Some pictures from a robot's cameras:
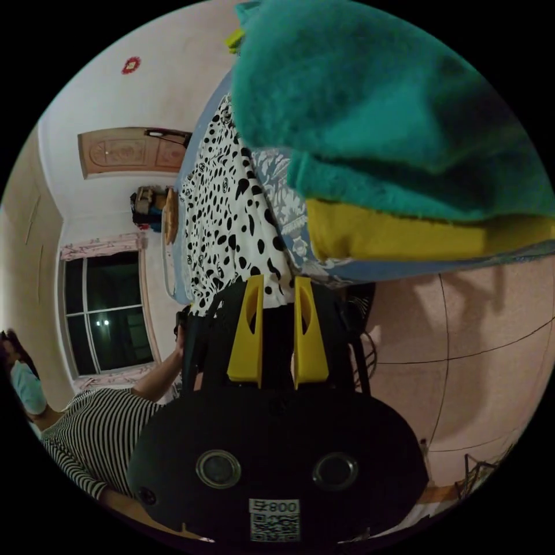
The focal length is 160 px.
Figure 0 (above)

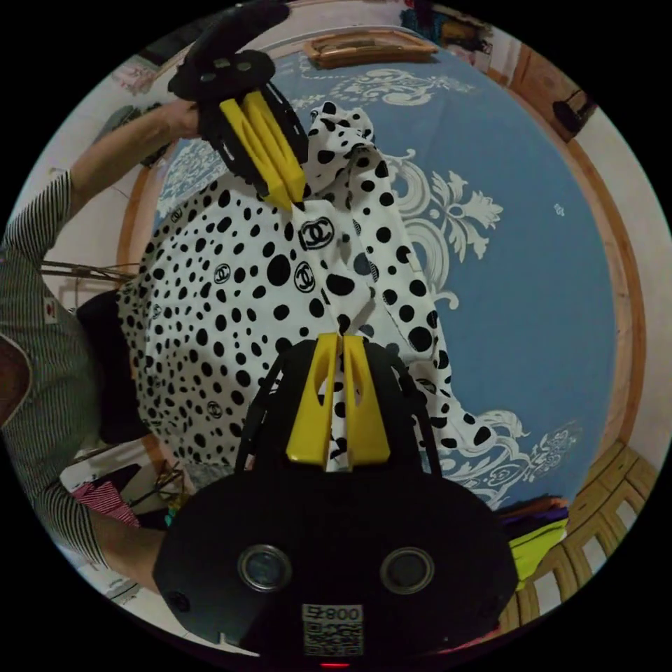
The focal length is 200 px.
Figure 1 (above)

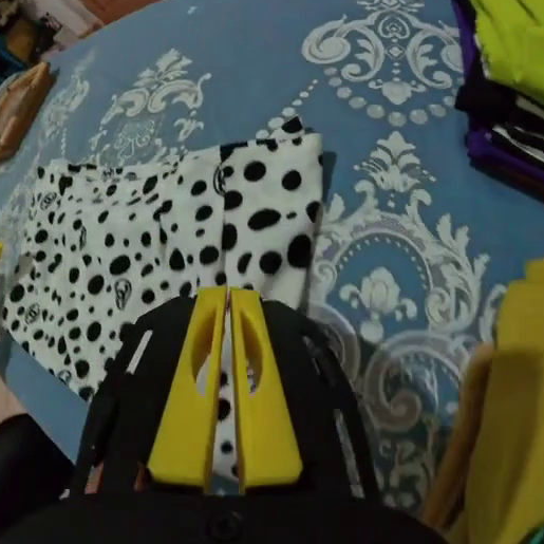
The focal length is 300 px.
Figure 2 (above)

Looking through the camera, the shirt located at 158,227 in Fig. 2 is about 12.6 in away.
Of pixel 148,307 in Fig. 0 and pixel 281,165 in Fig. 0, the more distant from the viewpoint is pixel 148,307 in Fig. 0.
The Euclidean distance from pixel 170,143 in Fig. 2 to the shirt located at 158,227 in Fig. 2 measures 6.0 in.
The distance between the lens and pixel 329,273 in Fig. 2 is 10.4 in.
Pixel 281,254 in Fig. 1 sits 9.7 in from the camera.
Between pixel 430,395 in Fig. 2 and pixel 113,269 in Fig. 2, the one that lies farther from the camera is pixel 113,269 in Fig. 2.
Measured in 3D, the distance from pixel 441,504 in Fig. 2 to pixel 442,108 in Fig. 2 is 14.5 in.
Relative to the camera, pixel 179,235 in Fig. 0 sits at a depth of 38.8 in.
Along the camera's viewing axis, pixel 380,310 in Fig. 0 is 22.8 in out.
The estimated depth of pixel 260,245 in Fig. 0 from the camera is 9.6 in.
